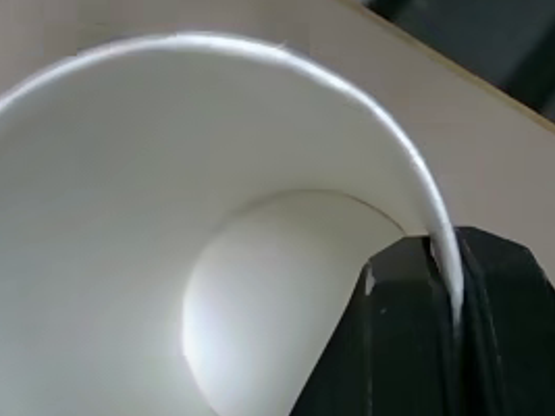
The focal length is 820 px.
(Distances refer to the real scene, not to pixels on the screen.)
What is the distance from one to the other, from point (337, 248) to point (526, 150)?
7.52 inches

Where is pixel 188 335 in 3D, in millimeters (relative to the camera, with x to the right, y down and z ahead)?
(-16, 23, 153)

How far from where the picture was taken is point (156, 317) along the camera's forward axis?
0.488 ft

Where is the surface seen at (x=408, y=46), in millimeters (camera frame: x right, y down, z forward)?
(58, -71, 354)

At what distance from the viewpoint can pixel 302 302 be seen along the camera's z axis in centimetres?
14.8

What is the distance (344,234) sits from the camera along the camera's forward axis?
0.14 m

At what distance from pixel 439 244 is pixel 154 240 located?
72 mm

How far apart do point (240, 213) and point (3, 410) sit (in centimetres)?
5.5

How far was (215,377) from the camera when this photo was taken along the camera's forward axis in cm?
15.2

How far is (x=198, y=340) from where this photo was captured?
0.15 meters

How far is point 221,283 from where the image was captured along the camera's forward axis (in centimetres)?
15.2

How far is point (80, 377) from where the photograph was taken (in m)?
0.13

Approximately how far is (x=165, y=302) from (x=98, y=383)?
0.02m

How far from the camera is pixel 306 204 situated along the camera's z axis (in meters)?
0.15

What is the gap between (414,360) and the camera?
0.07m

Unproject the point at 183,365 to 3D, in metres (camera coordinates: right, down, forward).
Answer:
(-0.017, 0.028, 0.152)
